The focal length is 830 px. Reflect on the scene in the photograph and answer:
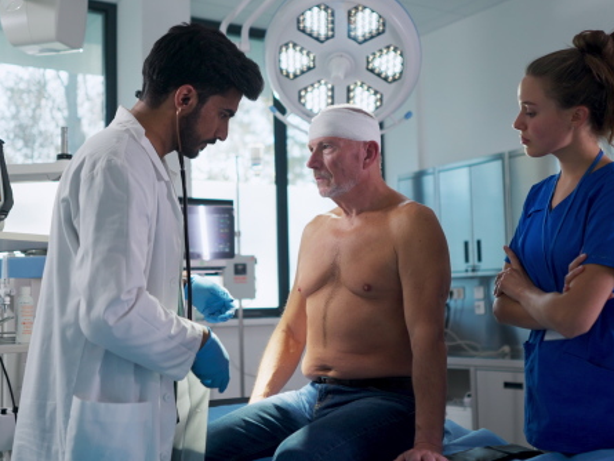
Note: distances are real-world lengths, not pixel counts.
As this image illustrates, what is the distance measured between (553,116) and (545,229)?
0.81 feet

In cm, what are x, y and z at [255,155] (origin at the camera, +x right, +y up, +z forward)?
(-29, 43, 474)

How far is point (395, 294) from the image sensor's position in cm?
213

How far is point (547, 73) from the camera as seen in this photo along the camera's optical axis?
1.80 metres

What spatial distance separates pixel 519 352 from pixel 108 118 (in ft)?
9.76

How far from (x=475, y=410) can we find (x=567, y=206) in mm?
3240

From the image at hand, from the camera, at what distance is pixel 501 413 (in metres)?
4.62

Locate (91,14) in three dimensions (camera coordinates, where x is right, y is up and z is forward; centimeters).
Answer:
(-138, 139, 536)

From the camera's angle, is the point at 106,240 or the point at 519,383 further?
the point at 519,383

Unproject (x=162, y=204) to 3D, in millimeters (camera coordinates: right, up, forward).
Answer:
(-285, 50, 1642)

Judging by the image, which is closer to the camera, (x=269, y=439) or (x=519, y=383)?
(x=269, y=439)

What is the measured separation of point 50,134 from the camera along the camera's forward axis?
5050 mm

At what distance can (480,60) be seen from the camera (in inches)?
225

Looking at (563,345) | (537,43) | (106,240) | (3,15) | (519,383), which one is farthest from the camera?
(537,43)

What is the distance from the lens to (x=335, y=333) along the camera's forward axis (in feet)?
7.14

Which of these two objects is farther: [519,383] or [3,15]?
[519,383]

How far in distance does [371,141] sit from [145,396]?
1.08m

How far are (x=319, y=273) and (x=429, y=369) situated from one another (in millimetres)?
485

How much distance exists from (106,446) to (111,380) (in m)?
0.12

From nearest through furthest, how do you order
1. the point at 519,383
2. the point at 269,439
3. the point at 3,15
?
the point at 269,439 < the point at 3,15 < the point at 519,383

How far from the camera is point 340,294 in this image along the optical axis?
222 centimetres

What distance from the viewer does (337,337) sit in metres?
2.17

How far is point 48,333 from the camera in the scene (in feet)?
5.19
